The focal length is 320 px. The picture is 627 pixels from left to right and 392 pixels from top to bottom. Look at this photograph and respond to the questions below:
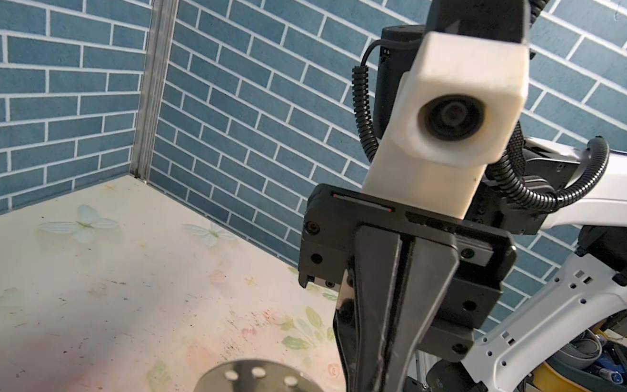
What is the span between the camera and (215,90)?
0.739 metres

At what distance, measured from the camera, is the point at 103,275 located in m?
0.488

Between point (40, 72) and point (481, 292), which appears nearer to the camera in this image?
point (481, 292)

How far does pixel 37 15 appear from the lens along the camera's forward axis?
1.605 ft

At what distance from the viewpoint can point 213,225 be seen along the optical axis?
2.412 feet

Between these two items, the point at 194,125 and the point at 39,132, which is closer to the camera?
the point at 39,132

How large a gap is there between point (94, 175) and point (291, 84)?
0.476 m

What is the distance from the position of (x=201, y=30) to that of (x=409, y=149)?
2.393 ft

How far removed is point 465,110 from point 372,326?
7.2 centimetres

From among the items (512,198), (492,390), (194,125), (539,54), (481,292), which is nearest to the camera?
(481,292)

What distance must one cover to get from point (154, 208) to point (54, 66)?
28.5 cm

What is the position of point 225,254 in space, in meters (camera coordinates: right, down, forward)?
(-0.188, 0.119, 0.663)

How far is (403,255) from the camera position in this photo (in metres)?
0.137

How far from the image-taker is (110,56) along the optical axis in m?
0.637

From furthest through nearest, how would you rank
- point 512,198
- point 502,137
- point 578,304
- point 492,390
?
point 492,390, point 578,304, point 512,198, point 502,137

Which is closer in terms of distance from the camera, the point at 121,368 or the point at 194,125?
the point at 121,368

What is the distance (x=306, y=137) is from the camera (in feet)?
2.350

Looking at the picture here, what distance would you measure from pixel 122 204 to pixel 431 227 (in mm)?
690

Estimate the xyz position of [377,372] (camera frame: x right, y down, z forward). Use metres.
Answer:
(0.021, 0.055, 0.102)

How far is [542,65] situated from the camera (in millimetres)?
584

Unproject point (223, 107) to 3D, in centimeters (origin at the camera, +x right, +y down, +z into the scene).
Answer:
(-20.8, -18.2, 74.6)

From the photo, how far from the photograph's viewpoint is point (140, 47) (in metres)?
0.701

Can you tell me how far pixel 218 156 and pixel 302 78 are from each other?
0.267 meters
